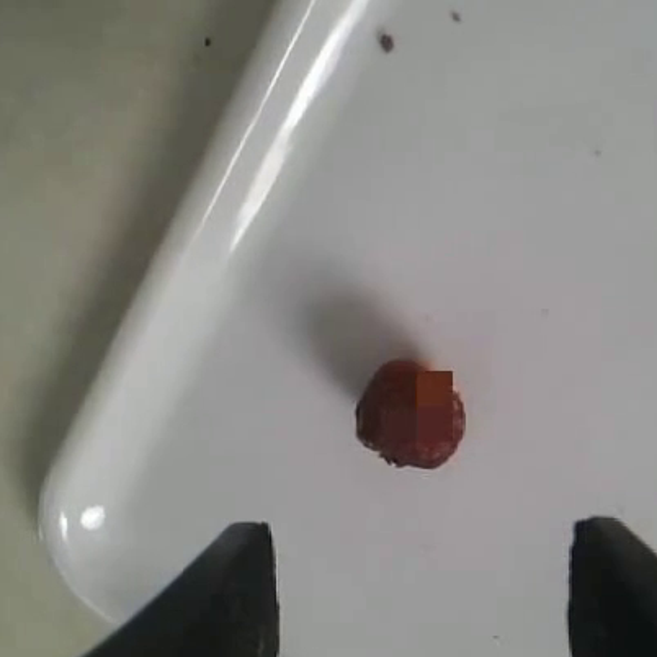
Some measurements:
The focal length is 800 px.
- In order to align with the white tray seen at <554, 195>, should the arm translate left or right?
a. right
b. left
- a
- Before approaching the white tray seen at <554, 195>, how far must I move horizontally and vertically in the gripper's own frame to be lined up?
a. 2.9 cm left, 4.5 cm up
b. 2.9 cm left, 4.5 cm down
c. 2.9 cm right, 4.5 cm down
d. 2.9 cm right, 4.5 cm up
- d
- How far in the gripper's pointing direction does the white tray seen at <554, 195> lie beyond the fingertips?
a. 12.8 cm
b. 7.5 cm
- b
